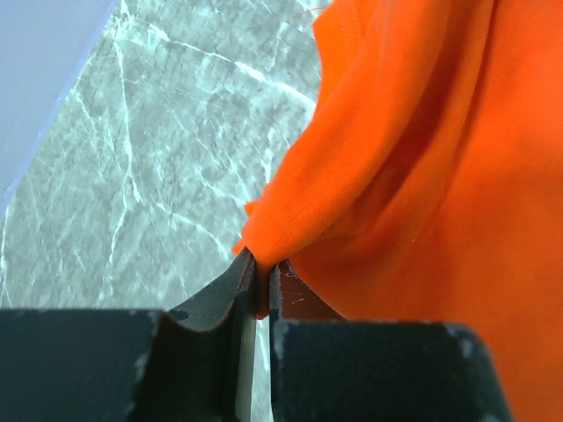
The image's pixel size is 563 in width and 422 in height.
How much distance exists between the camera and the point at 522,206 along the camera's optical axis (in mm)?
153

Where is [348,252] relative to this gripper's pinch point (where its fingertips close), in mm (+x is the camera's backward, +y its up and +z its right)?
(-20, -2, 40)

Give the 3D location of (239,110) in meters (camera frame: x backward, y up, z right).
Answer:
(-0.262, 0.078, -0.031)

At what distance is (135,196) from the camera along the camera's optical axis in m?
0.303

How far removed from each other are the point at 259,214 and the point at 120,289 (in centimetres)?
22.4

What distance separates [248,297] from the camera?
90 mm

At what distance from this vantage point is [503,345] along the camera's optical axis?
153mm

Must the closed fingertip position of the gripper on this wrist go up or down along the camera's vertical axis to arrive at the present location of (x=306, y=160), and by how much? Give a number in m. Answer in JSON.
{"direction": "up", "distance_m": 0.038}

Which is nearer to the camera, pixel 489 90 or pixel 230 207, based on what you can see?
pixel 489 90

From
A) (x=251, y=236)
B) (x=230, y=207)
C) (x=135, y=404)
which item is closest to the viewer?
(x=135, y=404)

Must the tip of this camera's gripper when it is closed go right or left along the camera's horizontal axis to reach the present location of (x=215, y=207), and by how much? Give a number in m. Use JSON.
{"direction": "left", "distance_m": 0.044}

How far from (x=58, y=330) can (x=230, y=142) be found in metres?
0.241

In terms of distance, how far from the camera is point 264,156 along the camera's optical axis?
0.250 m

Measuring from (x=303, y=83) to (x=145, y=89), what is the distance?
155 millimetres

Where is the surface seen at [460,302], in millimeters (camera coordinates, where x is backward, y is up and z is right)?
(-161, -42, 85)

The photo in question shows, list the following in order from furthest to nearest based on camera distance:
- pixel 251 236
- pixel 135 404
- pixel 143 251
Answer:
pixel 143 251
pixel 251 236
pixel 135 404

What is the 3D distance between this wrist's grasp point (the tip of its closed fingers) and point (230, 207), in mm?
117

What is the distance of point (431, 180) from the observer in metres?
0.165

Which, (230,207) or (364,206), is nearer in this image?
(364,206)

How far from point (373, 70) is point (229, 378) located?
12.4 cm

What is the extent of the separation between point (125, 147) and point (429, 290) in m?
0.278

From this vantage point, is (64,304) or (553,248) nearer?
(553,248)

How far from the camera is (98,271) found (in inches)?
12.46

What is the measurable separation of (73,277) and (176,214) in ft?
0.460

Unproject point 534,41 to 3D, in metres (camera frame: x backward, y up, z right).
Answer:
(-0.152, 0.077, 0.113)

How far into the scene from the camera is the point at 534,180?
5.95 inches

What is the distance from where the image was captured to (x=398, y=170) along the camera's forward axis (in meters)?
0.167
